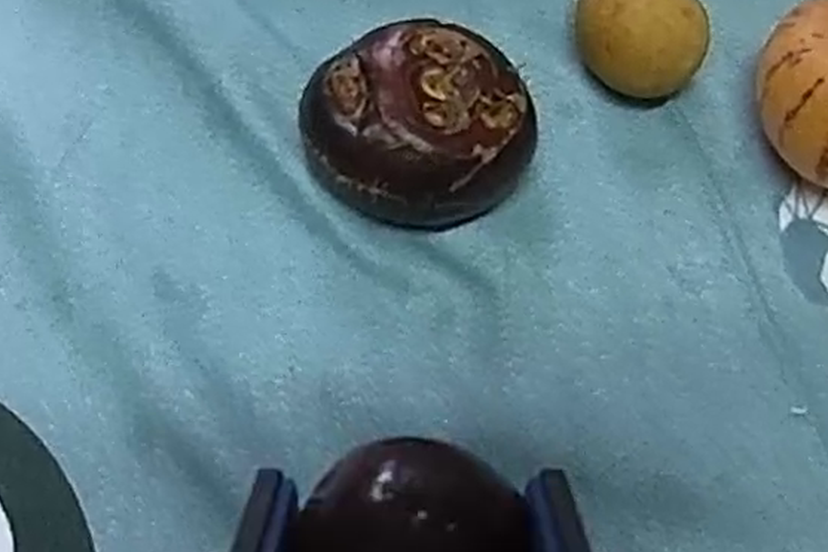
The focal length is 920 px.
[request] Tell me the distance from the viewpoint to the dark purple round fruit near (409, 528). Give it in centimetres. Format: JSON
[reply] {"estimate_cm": 10.8}
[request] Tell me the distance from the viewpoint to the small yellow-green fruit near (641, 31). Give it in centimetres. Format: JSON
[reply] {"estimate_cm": 17.0}
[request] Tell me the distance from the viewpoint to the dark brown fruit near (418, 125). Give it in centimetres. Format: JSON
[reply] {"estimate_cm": 16.1}
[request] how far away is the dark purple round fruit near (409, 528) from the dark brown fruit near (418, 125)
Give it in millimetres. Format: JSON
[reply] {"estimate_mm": 77}
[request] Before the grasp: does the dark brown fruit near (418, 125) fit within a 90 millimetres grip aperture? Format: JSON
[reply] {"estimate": true}
